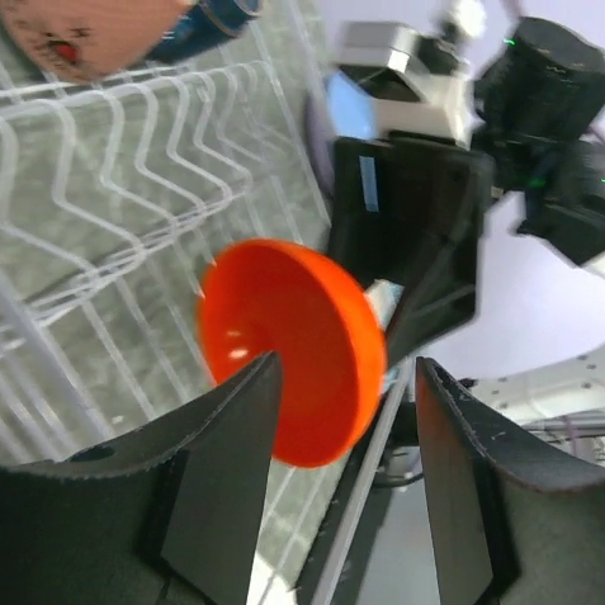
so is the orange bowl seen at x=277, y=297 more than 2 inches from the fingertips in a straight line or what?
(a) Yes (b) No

a

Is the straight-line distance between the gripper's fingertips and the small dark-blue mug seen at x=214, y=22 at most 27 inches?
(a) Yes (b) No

a

